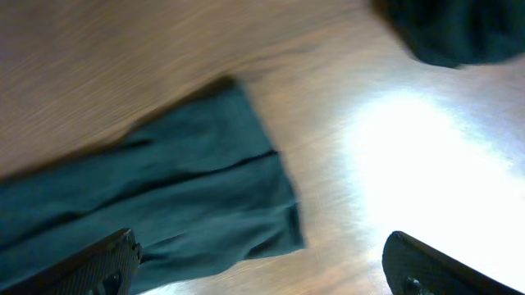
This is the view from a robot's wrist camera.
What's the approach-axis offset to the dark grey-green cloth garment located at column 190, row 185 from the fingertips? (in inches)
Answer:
5.3
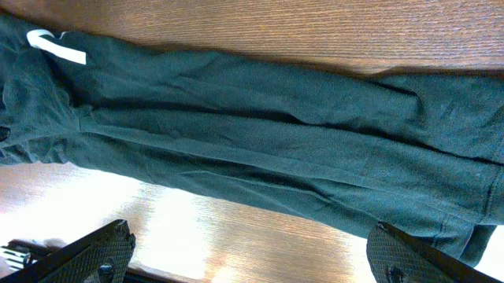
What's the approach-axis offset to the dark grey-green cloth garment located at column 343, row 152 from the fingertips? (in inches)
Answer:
6.0
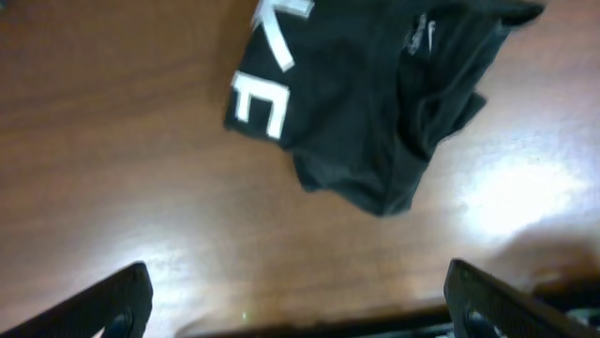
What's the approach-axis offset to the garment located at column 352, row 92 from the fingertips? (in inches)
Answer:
7.3
